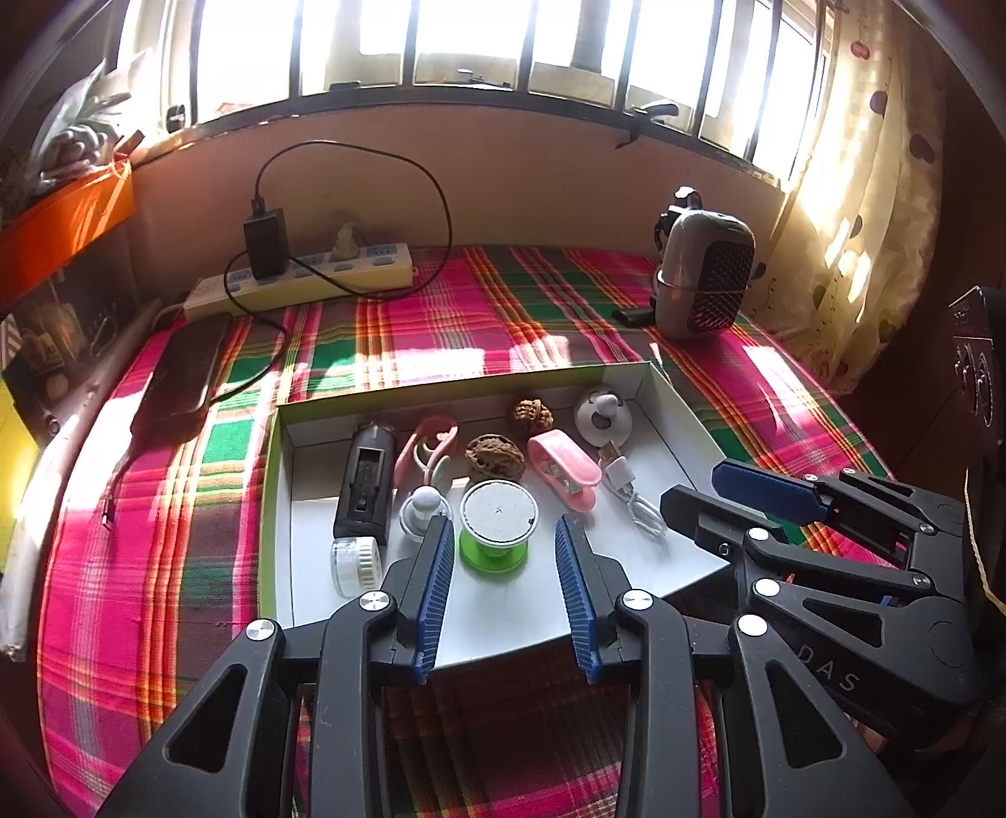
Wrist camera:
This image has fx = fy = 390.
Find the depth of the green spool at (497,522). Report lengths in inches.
6 inches.
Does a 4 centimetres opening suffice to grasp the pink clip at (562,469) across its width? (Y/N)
Y.
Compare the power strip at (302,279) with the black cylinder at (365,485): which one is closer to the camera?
The black cylinder.
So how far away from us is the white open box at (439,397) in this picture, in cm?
22 centimetres.
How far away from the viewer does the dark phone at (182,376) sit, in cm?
23 centimetres.
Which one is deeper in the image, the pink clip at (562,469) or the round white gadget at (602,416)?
The round white gadget.
